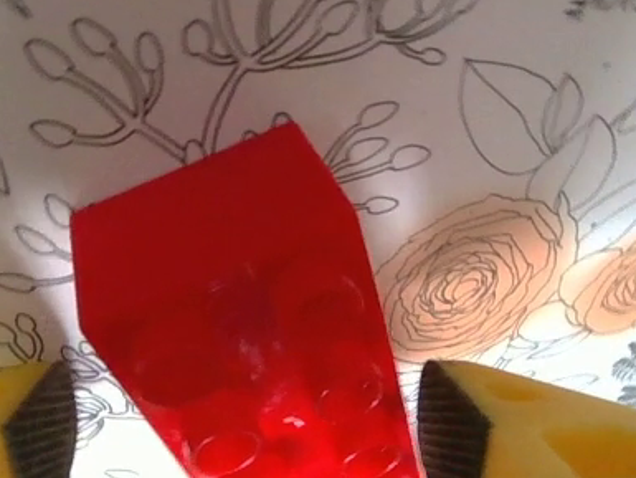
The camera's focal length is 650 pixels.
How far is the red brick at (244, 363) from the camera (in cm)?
7.2
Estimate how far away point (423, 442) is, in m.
0.09
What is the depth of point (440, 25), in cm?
8.1
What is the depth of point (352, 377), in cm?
7.7
